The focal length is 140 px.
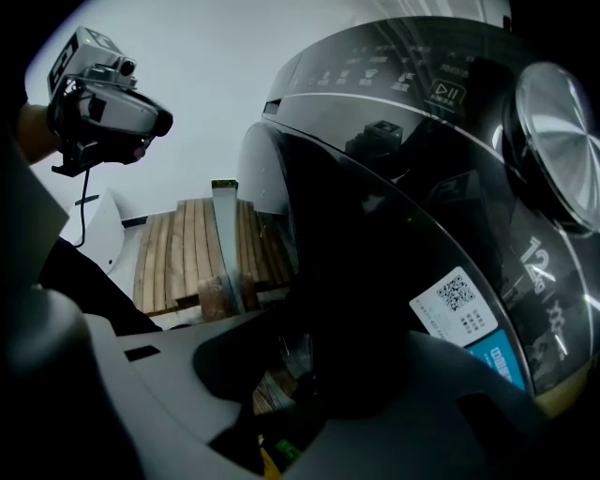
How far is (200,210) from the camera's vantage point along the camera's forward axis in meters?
1.064

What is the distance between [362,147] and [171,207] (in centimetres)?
166.4

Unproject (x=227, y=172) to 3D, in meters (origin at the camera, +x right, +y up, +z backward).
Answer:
(-0.701, 0.666, -1.178)

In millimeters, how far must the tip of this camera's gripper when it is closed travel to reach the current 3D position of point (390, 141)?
130

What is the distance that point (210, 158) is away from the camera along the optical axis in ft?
3.317

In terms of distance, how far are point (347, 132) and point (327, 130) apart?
0.075 ft

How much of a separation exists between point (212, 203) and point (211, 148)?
1.627ft

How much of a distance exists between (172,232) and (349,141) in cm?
123.7

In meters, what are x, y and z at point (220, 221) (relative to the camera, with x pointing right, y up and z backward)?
(-0.650, 0.164, -1.052)

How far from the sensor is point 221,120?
85.5 centimetres

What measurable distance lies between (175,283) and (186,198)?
2.944 ft

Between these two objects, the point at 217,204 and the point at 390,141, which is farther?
the point at 217,204

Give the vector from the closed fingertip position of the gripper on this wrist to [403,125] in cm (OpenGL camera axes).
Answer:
(5.9, 11.2, 5.7)

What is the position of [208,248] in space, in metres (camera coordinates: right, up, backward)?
(-0.630, -0.048, -0.865)

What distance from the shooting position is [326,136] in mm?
97

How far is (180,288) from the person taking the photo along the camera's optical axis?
24.75 inches

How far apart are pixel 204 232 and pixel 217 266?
0.337 m

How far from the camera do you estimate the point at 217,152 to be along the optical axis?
101.6cm

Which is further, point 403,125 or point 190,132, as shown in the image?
point 190,132

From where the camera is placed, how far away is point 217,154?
102.6cm

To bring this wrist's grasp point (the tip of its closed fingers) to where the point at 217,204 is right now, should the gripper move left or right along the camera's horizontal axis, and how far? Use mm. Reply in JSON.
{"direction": "left", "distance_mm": 747}

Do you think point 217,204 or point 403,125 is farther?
point 217,204

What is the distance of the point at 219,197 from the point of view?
1220mm

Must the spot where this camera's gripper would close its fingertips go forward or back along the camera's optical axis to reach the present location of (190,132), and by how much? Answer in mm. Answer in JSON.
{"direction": "forward", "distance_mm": 689}

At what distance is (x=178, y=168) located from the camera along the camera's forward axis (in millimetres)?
901
